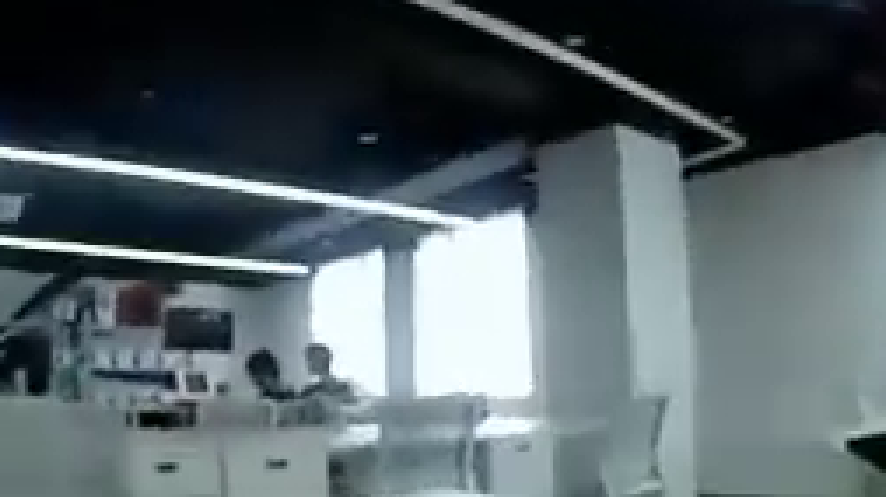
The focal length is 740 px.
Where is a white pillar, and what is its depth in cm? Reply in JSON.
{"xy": [614, 302], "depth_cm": 427.1}
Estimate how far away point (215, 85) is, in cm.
382.9
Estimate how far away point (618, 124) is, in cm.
447.5
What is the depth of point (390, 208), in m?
5.103
